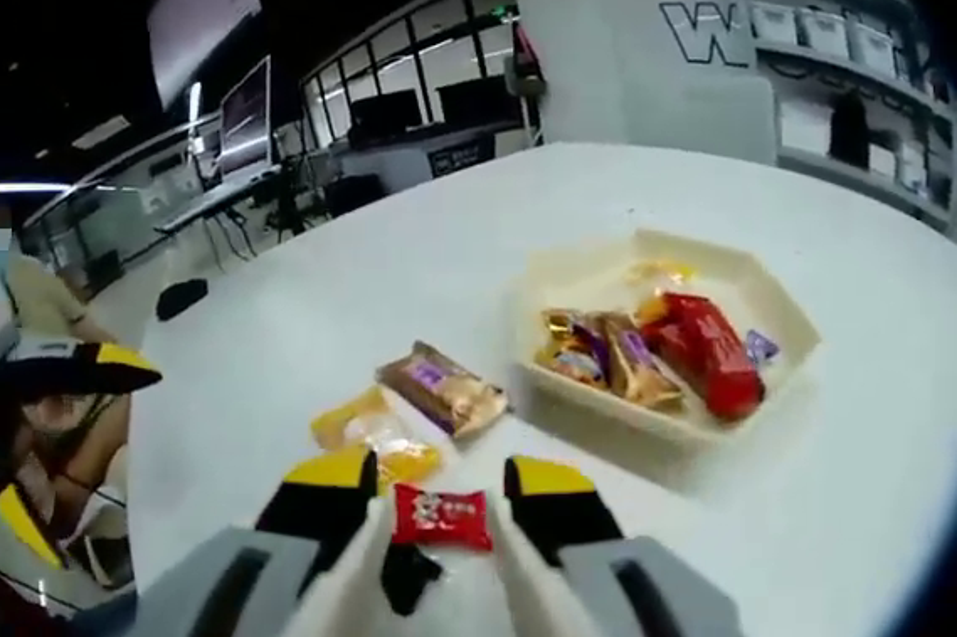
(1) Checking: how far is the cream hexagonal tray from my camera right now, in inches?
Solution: Roughly 10.5 inches.
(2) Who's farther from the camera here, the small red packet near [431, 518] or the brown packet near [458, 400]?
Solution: The brown packet.
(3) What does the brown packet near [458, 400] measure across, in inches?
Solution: Roughly 1.4 inches.
